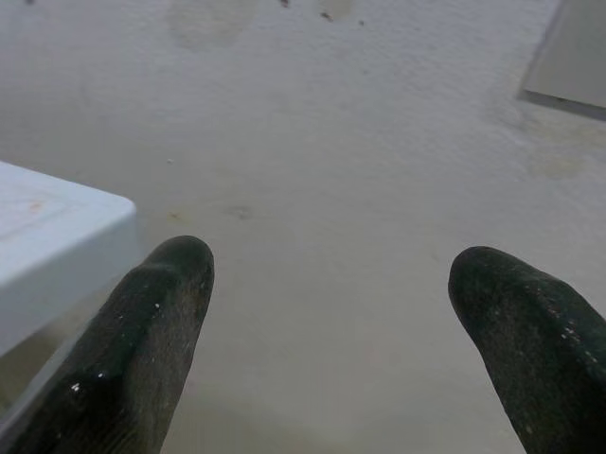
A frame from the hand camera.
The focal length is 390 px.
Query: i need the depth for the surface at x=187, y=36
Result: About 313mm
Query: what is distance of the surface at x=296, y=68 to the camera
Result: About 300mm
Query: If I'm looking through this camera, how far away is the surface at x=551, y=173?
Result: About 283mm
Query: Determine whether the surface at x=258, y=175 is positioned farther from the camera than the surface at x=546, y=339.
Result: Yes
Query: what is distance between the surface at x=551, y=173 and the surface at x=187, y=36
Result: About 304mm
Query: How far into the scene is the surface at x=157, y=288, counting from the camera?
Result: About 70mm
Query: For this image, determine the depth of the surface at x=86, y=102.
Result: About 363mm
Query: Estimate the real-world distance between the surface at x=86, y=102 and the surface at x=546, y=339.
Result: About 412mm
